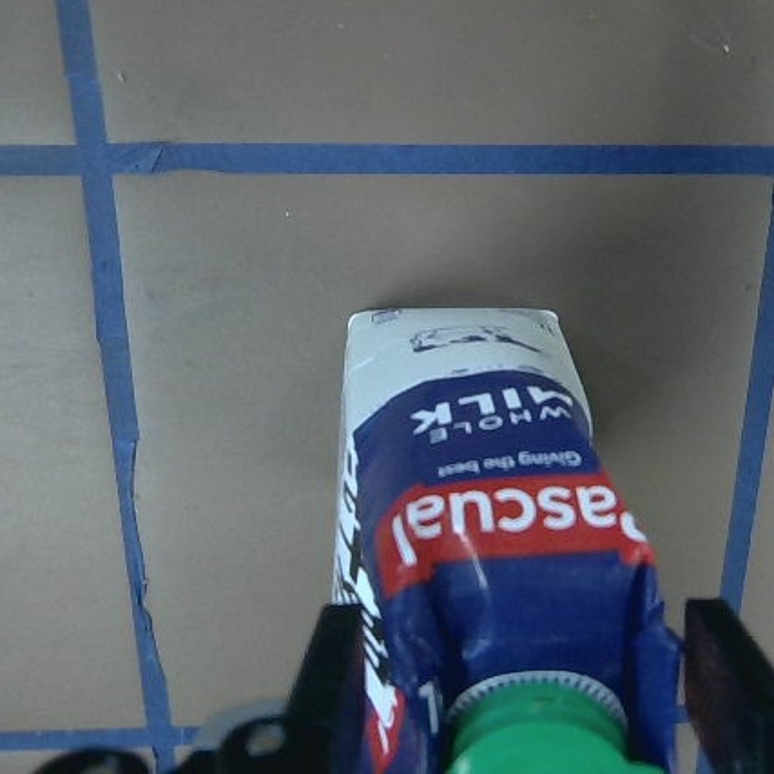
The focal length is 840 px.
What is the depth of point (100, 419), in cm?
30.7
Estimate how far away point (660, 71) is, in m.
0.28
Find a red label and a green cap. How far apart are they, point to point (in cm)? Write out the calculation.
Red label: at (542, 515), depth ~ 14.9 cm
Green cap: at (526, 727), depth ~ 12.9 cm
Gap in the image plane ~ 2.9 cm
Depth gap = 14.9 - 12.9 = 2.0 cm
Total distance = sqrt(gap in the image plane**2 + depth gap**2) = sqrt(2.9**2 + 2.0**2) = 3.5 cm
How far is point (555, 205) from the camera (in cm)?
29.5
